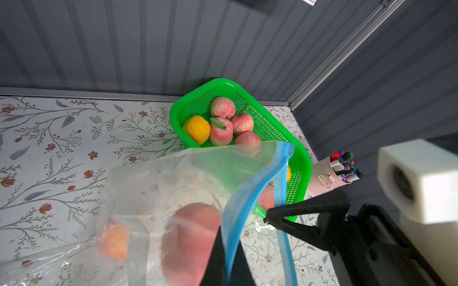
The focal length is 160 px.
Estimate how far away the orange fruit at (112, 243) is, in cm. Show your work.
Physical size: about 6.0 cm
Edges: (110, 257), (117, 222)
Size in the image = sqrt((117 - 110)^2 + (257 - 222)^2) = 36 px
Distance = focal length * physical size / size in the image = 160 * 6.0 / 36 = 26.7 cm
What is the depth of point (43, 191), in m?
0.284
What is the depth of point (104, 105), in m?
0.399
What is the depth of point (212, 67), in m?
0.473
